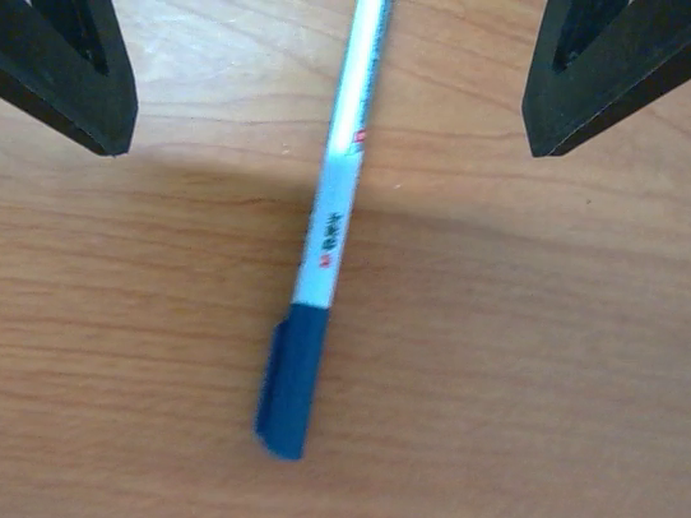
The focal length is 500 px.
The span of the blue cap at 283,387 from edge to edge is 0.014 m.
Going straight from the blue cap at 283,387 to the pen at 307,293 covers 0.026 m.
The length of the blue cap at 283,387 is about 0.041 m.
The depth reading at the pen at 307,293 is 0.134 m.
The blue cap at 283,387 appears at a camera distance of 0.133 m.
